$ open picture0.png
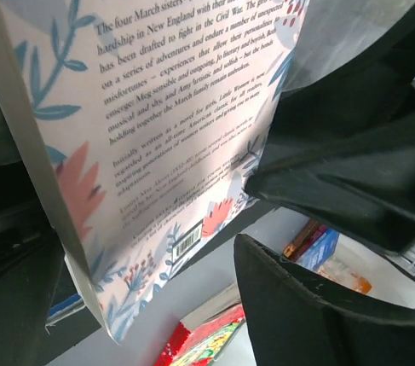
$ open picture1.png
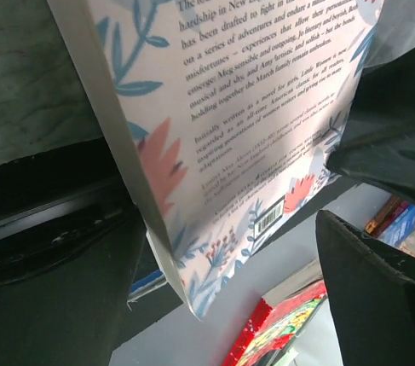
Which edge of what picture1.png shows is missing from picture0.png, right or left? left
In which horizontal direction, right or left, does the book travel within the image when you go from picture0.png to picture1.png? right
